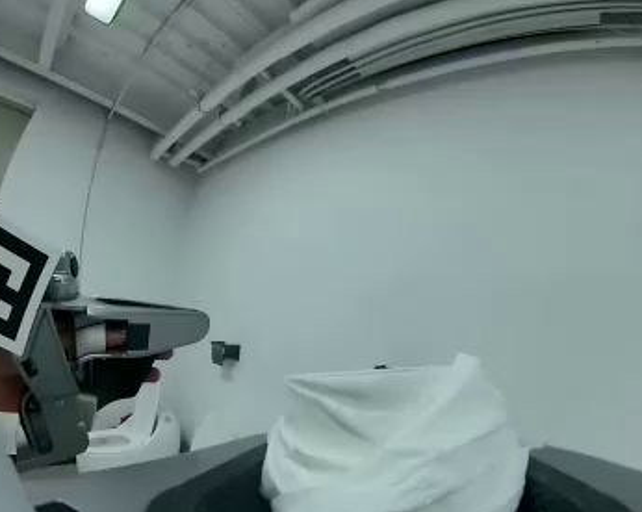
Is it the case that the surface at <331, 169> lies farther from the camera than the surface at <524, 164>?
Yes.
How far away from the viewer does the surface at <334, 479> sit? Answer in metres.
0.065m.
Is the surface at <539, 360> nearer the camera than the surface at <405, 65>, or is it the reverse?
The surface at <539, 360>.
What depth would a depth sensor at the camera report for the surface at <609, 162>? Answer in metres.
0.662m.
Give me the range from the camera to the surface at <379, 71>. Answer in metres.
1.424m.
